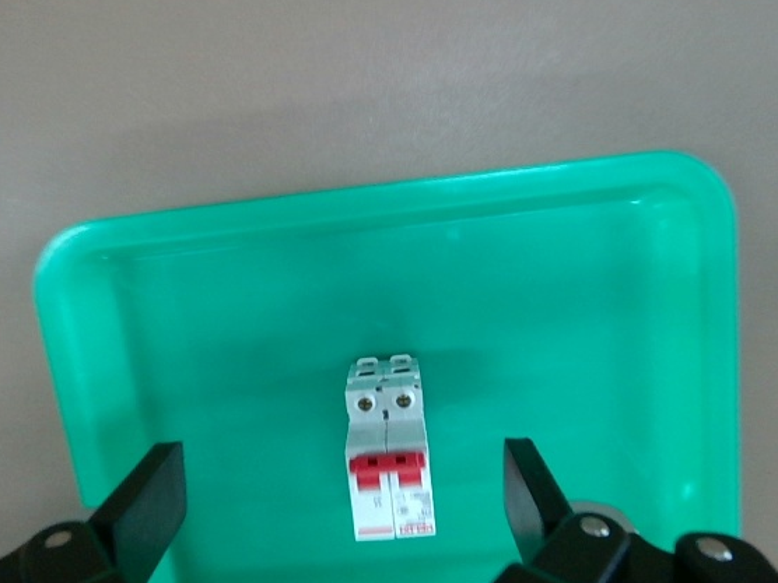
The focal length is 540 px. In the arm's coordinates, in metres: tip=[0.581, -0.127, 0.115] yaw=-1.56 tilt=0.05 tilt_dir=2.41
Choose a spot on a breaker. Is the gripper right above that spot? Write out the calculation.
Breaker: at (386, 449)
Where the gripper would land: (364, 331)
Offset right in the image ≈ 0.012 m
Offset up in the image ≈ -0.033 m
Image right, in the arm's axes = (cos(yaw), sin(yaw)) = (cos(-1.56), sin(-1.56)) = (0.011, -1.000)
Image up, in the arm's axes = (-sin(yaw), cos(yaw)) = (1.000, 0.011)
Move = offset right * image right + offset up * image up = 0.012 * (0.011, -1.000) + (-0.033) * (1.000, 0.011) = (-0.033, -0.012) m
New position = tip + move = (0.581, -0.127) + (-0.033, -0.012) = (0.548, -0.139) m
Length of the move = sqrt((-0.033)^2 + (-0.012)^2) = 0.035 m
Lined up (within 0.02 m)? 0.035 >= 0.02, so no
